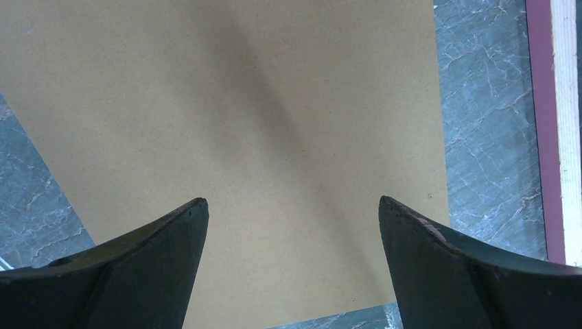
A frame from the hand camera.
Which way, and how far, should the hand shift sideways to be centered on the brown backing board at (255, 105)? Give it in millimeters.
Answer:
27 mm to the left, more or less.
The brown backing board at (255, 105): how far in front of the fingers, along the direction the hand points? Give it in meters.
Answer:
The brown backing board at (255, 105) is 0.091 m ahead.
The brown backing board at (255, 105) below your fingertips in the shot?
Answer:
No.
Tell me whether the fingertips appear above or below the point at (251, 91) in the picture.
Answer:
In the picture, the fingertips are below the point at (251, 91).
